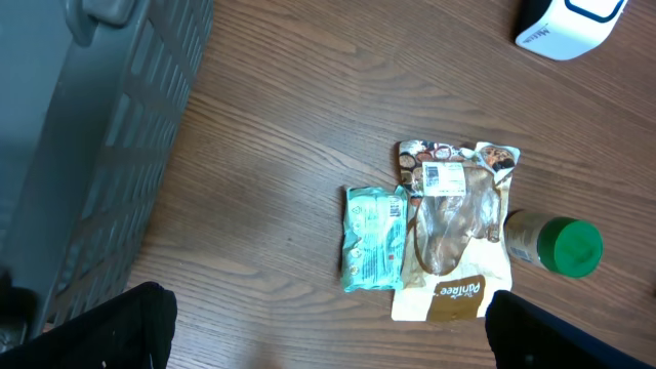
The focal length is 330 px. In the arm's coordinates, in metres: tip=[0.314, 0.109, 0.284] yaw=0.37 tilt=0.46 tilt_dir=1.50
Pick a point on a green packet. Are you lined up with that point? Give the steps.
Green packet: at (376, 206)
Going straight down, the gripper lands at: (273, 204)
Gap right in the picture ~ 0.115 m
Gap up in the picture ~ 0.000 m
Picture right, in the arm's axes = (cos(yaw), sin(yaw)) = (cos(0.37), sin(0.37)) = (0.932, 0.362)
Picture up, in the arm's axes = (-sin(yaw), cos(yaw)) = (-0.362, 0.932)
Move = gap right * picture right + gap up * picture up = 0.115 * (0.932, 0.362) + 0.000 * (-0.362, 0.932) = (0.107, 0.042) m
Target = tip + move = (0.314, 0.109) + (0.107, 0.042) = (0.421, 0.151) m
Length of the move = sqrt(0.107**2 + 0.042**2) = 0.115 m
Lined up (within 0.02 m)? 0.115 >= 0.02, so no
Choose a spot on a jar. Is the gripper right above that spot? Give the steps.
Jar: at (557, 242)
Going straight down, the gripper lands at: (273, 204)
Gap right in the picture ~ 0.303 m
Gap up in the picture ~ -0.036 m
Picture right, in the arm's axes = (cos(yaw), sin(yaw)) = (cos(0.37), sin(0.37)) = (0.932, 0.362)
Picture up, in the arm's axes = (-sin(yaw), cos(yaw)) = (-0.362, 0.932)
Move = gap right * picture right + gap up * picture up = 0.303 * (0.932, 0.362) + (-0.036) * (-0.362, 0.932) = (0.295, 0.076) m
Target = tip + move = (0.314, 0.109) + (0.295, 0.076) = (0.609, 0.185) m
Length of the move = sqrt(0.295**2 + 0.076**2) = 0.305 m
Lined up (within 0.02 m)? 0.305 >= 0.02, so no
